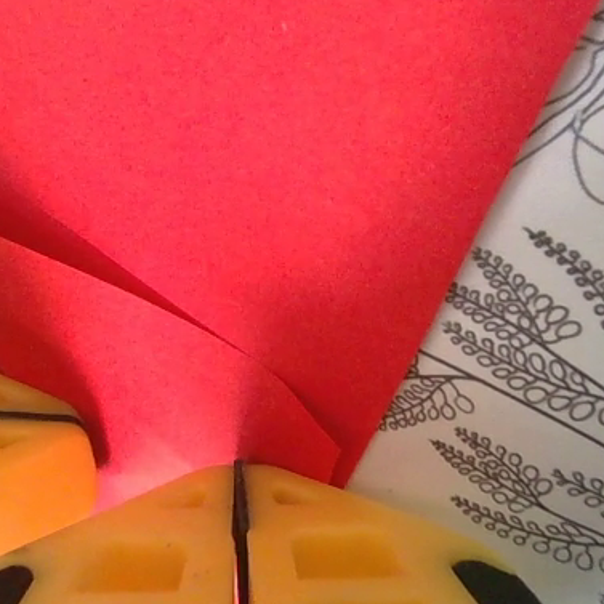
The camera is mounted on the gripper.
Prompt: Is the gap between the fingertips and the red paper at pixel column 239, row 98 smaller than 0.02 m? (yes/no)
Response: No

